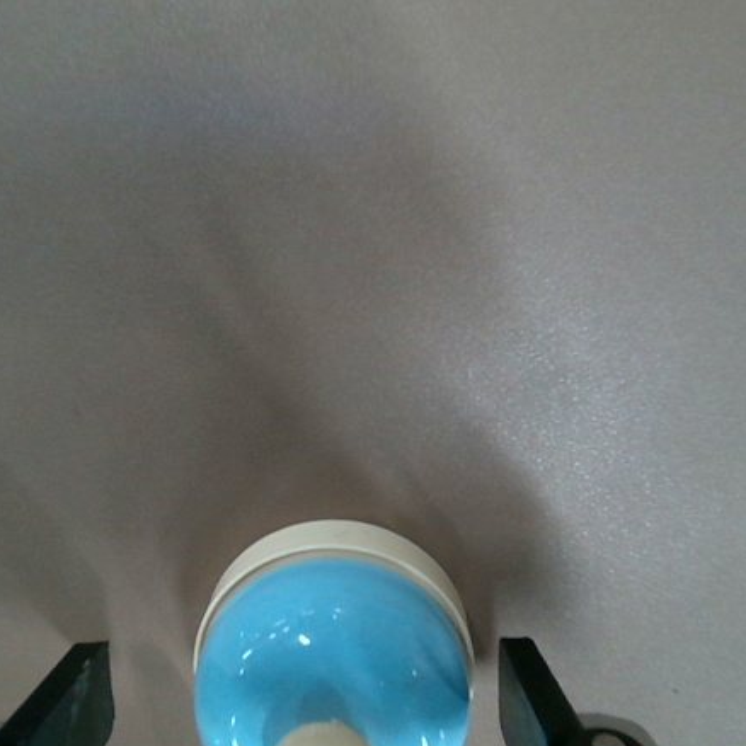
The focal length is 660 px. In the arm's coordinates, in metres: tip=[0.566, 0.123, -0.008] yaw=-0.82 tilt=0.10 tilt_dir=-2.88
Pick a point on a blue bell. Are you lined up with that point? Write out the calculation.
Blue bell: at (336, 688)
Spot straight below the gripper: (304, 651)
Gap right in the image ≈ 0.010 m
Gap up in the image ≈ 0.017 m (measured in the arm's xy plane; from this camera angle, the point appears below the landing spot)
Image right, in the arm's axes = (cos(yaw), sin(yaw)) = (cos(-0.82), sin(-0.82)) = (0.682, -0.731)
Image up, in the arm's axes = (-sin(yaw), cos(yaw)) = (0.731, 0.682)
Move = gap right × image right + gap up × image up = 0.010 × (0.682, -0.731) + 0.017 × (0.731, 0.682) = (0.019, 0.004) m
Target = tip + move = (0.566, 0.123) + (0.019, 0.004) = (0.585, 0.127) m
Length of the move = √(0.019² + 0.004²) = 0.019 m
Lined up (within 0.02 m)? 0.019 < 0.02, so yes
